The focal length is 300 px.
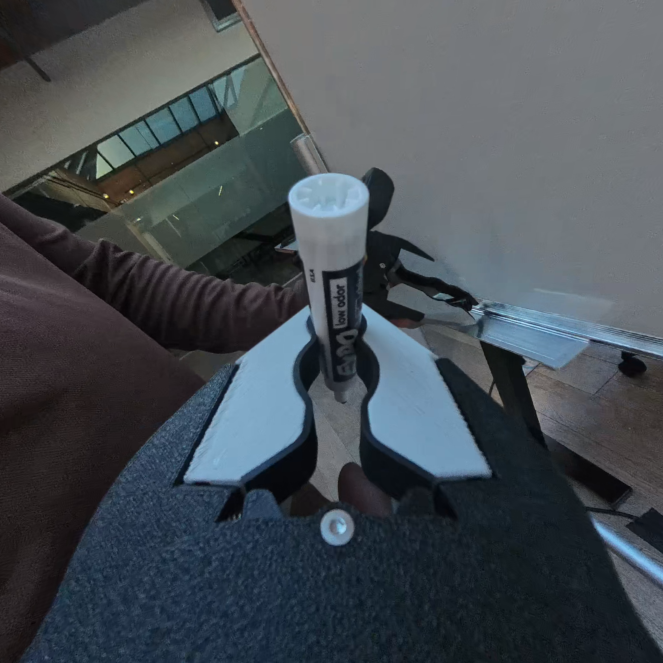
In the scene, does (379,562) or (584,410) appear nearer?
(379,562)

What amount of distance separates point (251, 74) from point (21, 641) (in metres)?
4.842

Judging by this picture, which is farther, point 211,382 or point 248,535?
point 211,382

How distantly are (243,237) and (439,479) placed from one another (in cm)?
444.9

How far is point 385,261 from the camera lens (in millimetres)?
299

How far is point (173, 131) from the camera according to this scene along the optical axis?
3602mm

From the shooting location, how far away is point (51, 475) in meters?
0.187

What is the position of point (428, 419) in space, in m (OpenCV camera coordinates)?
(0.025, 0.022, 0.076)

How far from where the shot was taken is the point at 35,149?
3.142 meters

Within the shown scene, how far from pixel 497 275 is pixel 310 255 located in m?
0.259

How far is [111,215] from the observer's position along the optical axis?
3547mm

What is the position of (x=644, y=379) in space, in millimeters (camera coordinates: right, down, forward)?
(1079, 166, 1007)

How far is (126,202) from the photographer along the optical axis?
356.9 cm

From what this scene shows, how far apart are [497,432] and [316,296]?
0.193 feet

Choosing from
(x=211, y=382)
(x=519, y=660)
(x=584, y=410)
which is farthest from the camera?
(x=584, y=410)

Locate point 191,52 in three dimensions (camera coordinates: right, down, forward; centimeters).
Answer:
(-149.5, -301.0, 334.3)

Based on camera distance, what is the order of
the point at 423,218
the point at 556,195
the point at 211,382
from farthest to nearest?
the point at 423,218
the point at 556,195
the point at 211,382

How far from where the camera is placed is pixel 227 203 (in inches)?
154.40

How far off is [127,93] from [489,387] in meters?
4.393

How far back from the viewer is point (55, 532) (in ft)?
0.586

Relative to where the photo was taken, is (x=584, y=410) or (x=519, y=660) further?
(x=584, y=410)

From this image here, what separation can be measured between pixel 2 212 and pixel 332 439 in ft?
4.860

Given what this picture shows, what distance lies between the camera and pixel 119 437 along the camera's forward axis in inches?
8.78
